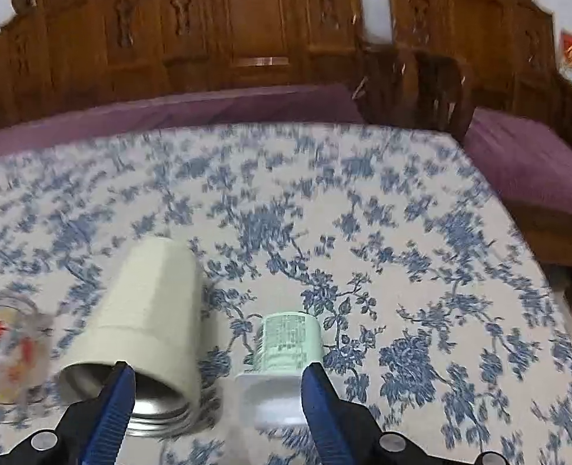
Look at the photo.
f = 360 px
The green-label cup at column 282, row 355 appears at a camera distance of 209 mm.
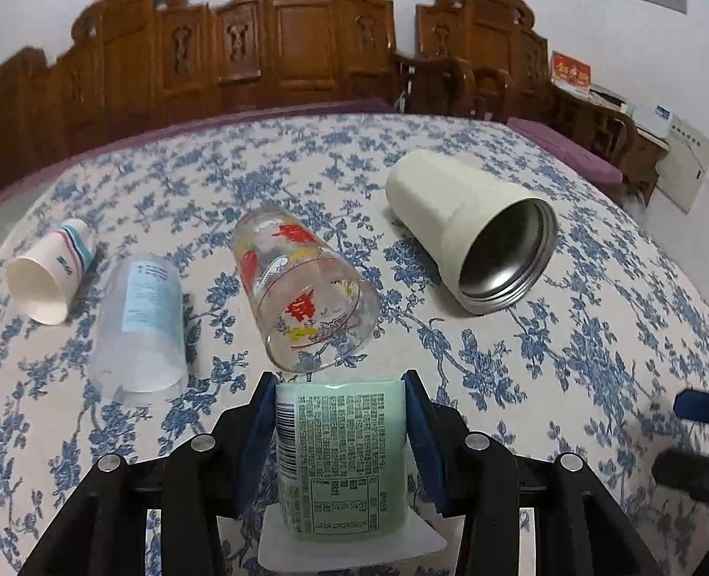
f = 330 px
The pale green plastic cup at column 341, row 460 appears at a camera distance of 99 mm.
